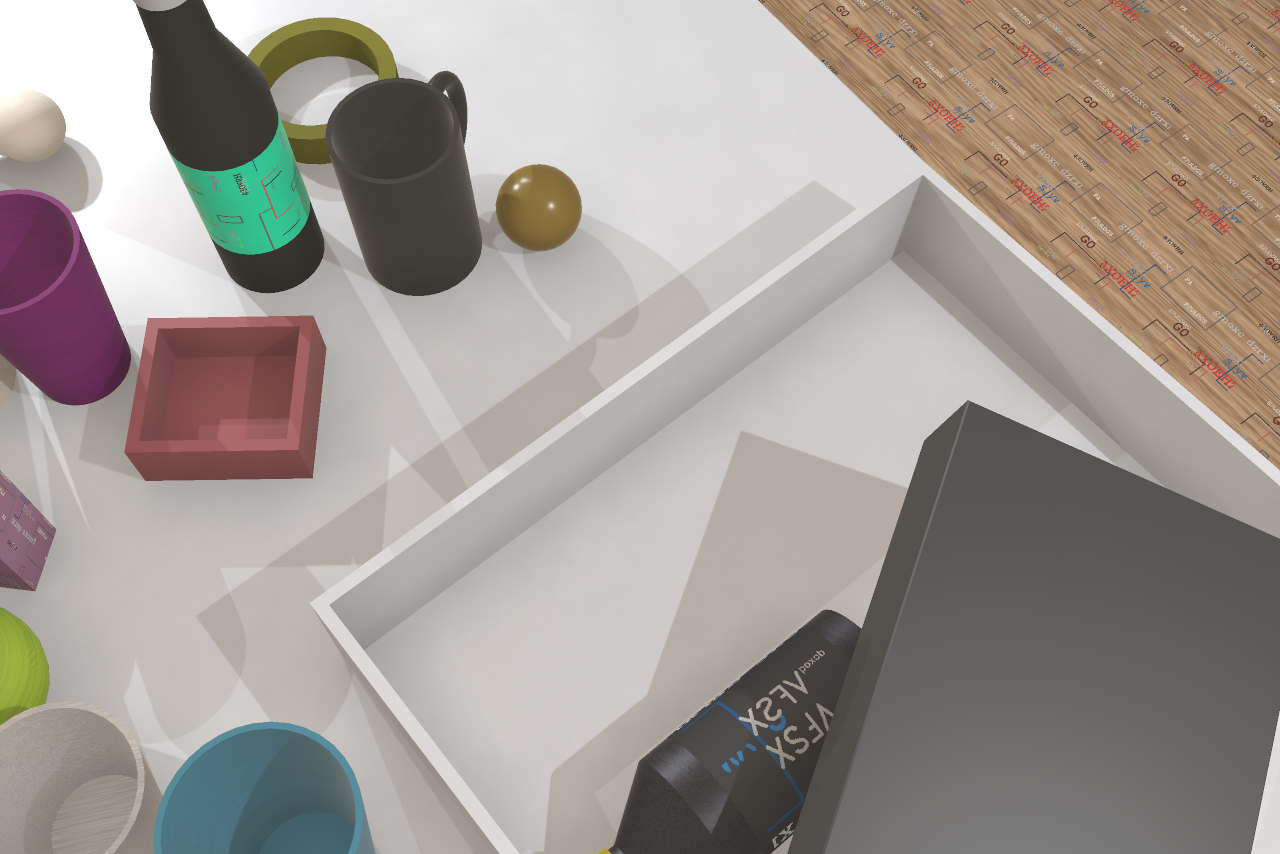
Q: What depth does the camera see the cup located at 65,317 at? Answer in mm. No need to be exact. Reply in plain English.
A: Approximately 733 mm.
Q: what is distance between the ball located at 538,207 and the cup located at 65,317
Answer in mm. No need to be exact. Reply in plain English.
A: Straight line: 257 mm.
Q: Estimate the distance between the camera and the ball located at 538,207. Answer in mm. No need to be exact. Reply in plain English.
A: Approximately 812 mm.
